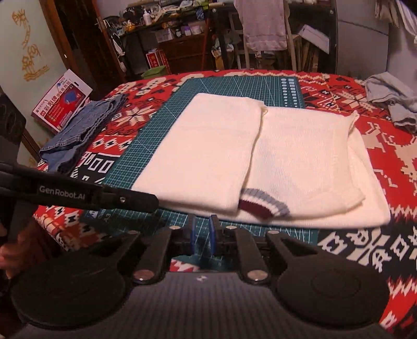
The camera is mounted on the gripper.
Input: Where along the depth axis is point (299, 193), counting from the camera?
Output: 17.7 centimetres.
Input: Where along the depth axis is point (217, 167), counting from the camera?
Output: 22.0 centimetres.
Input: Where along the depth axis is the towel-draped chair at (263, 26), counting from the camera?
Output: 86.8 centimetres.
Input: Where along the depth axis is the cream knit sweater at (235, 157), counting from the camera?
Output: 22.8 centimetres.
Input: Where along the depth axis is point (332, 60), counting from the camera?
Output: 109.8 centimetres.
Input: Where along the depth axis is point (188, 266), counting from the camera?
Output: 17.3 centimetres.
